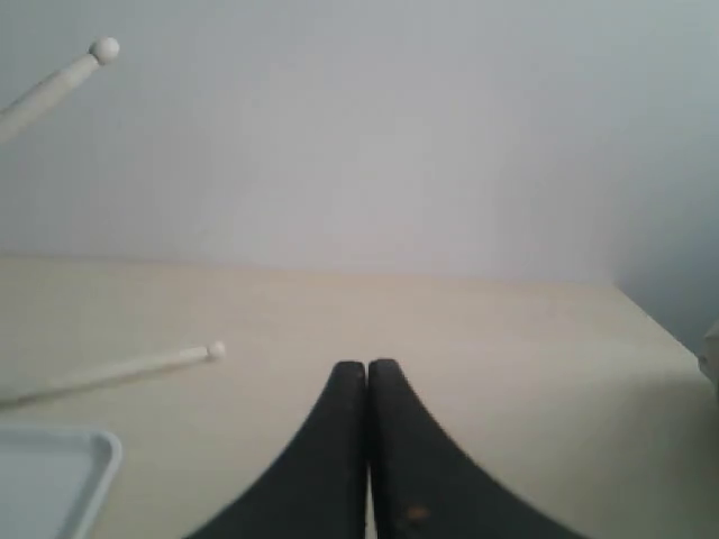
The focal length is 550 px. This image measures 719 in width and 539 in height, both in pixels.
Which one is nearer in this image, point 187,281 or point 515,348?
point 515,348

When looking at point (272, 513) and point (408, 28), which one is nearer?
point (272, 513)

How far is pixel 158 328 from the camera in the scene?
1.849ft

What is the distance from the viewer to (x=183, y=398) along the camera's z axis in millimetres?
466

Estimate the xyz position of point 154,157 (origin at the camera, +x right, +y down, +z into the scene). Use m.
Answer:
(-0.240, -0.106, 0.654)

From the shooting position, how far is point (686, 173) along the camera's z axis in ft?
2.23

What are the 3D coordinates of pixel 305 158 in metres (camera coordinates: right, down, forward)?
(-0.064, -0.106, 0.658)

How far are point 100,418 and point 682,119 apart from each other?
2.234ft

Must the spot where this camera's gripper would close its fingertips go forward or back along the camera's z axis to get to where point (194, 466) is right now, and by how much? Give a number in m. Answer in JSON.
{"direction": "forward", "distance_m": 0.279}

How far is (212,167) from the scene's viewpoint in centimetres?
66.1

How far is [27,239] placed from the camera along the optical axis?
688 mm

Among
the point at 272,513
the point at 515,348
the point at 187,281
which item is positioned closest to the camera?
the point at 272,513

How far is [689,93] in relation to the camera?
0.64m

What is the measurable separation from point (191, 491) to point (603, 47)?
0.60m

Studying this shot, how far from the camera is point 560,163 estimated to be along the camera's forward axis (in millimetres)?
670

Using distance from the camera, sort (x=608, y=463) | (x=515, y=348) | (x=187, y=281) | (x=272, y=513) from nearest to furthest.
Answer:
1. (x=272, y=513)
2. (x=608, y=463)
3. (x=515, y=348)
4. (x=187, y=281)

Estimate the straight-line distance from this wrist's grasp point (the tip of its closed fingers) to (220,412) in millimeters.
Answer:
367

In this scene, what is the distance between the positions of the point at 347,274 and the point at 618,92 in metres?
0.39

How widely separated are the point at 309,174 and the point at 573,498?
433 mm

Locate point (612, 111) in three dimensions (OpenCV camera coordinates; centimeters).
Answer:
(29.5, -15.8, 64.8)

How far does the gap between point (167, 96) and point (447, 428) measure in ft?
1.51

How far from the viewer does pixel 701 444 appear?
1.545ft

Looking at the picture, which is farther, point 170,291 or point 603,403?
point 170,291

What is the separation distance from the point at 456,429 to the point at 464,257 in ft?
0.97

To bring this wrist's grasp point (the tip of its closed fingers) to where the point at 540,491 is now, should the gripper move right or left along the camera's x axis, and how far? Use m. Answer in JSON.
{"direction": "right", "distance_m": 0.130}

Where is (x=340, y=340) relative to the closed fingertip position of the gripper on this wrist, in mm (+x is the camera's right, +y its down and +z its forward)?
(-20, 62, 451)

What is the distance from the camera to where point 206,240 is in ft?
2.29
